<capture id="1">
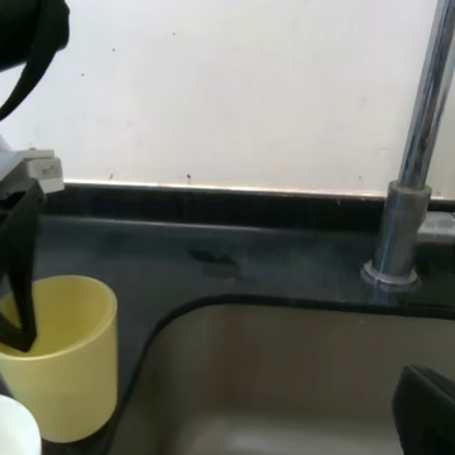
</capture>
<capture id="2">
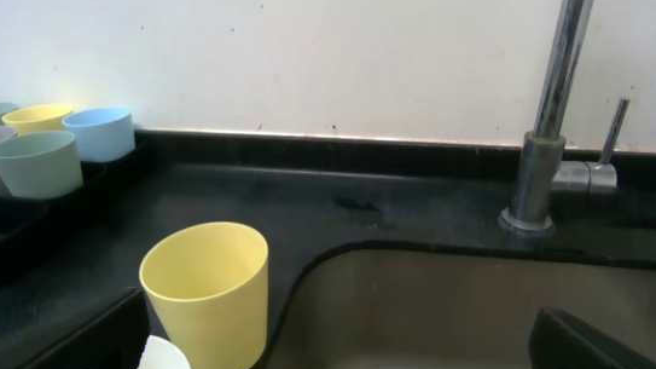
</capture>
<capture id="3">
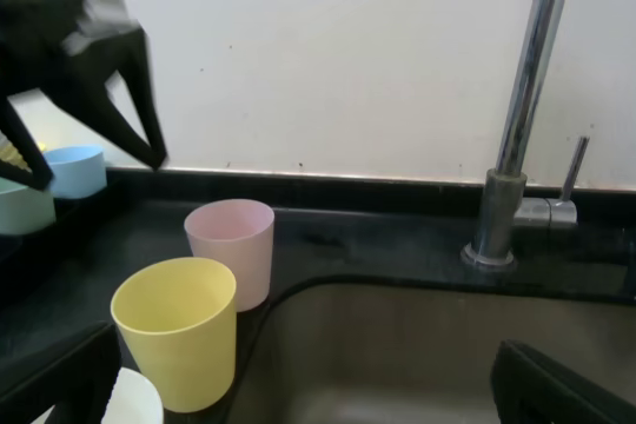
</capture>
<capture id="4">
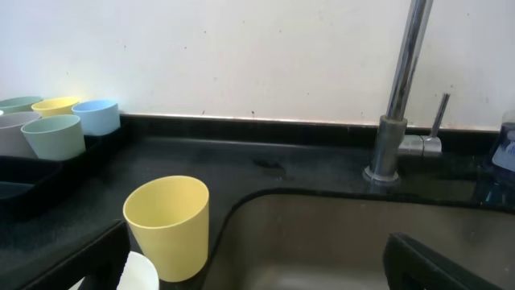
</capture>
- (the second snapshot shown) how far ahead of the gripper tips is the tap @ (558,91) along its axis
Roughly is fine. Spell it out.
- two hundred ninety-three millimetres
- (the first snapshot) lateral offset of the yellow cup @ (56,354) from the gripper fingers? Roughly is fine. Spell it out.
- seventy-four millimetres left
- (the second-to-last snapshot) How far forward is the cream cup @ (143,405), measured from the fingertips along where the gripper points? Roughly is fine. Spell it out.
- thirty-eight millimetres
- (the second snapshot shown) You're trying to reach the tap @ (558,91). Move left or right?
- right
